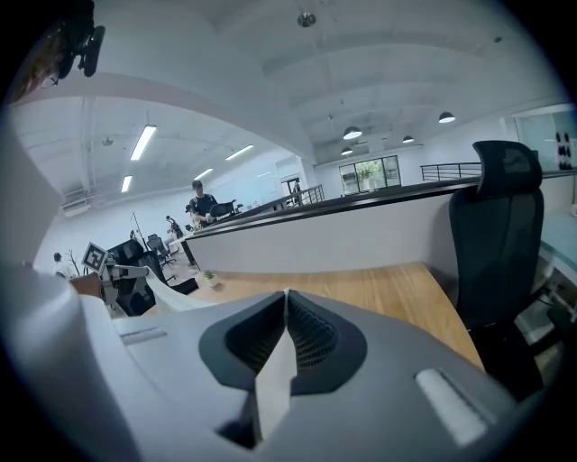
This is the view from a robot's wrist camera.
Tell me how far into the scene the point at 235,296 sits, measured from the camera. That's 51 centimetres.
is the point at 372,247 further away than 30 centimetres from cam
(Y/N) Y
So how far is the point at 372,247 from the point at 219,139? It comes to 515 centimetres.
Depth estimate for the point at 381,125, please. 413 centimetres, roughly.
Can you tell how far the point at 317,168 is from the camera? Depth: 585 centimetres.
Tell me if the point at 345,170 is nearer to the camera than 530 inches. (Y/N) Y
